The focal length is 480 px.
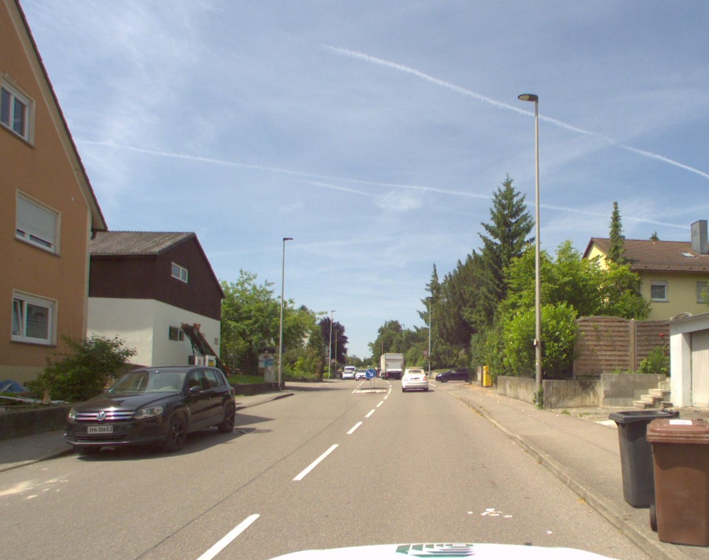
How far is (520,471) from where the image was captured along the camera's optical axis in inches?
240

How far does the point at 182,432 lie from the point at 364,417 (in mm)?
6160

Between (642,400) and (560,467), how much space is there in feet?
31.7

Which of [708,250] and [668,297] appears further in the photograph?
[708,250]

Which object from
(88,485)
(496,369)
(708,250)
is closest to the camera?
(88,485)

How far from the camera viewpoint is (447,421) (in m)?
12.2

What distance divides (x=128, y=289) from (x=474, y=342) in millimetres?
19918

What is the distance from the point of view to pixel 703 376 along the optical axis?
11.3m

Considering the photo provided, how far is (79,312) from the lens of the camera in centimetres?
1776

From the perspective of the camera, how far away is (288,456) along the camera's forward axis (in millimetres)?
8206

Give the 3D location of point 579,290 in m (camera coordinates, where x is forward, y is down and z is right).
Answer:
(19.69, 0.36, 9.86)

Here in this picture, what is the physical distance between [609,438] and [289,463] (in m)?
5.62

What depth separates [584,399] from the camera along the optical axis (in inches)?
532

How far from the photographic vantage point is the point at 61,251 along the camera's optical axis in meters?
17.2

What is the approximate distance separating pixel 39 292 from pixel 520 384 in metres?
15.9

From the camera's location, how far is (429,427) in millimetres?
11034

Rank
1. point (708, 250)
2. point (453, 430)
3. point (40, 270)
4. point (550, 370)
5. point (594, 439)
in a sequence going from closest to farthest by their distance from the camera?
point (594, 439) → point (453, 430) → point (550, 370) → point (40, 270) → point (708, 250)

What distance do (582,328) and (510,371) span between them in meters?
7.12

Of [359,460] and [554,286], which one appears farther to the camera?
[554,286]

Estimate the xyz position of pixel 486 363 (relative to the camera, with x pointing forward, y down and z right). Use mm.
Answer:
(27901, 4970, 8207)

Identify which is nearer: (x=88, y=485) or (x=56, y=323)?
(x=88, y=485)

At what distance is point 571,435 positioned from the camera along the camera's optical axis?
8.24 meters

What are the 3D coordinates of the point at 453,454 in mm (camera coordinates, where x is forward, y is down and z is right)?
(7545, 2893, 1687)
